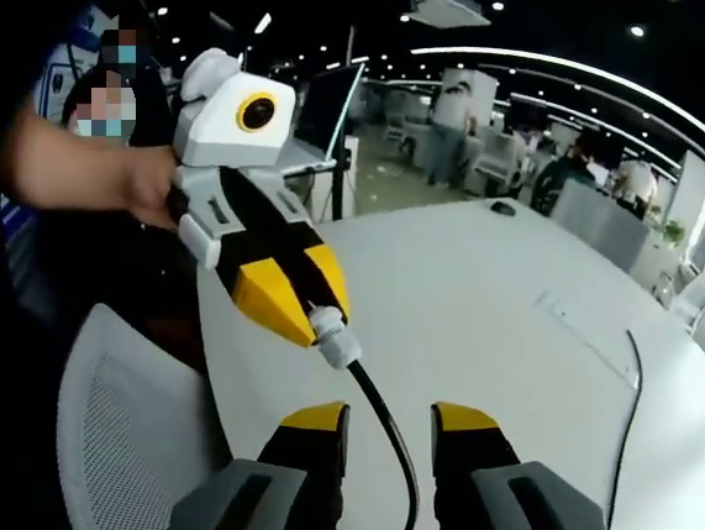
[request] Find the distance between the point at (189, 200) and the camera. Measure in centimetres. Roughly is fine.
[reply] 12 centimetres
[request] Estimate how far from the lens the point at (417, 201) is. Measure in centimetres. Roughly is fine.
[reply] 279 centimetres
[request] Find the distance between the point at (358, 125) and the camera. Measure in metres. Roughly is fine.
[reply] 4.72 metres
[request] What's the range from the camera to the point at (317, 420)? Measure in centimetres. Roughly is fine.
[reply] 8 centimetres
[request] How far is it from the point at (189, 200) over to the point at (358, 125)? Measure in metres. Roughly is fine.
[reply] 5.37 metres
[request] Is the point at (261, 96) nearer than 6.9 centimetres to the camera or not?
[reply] no
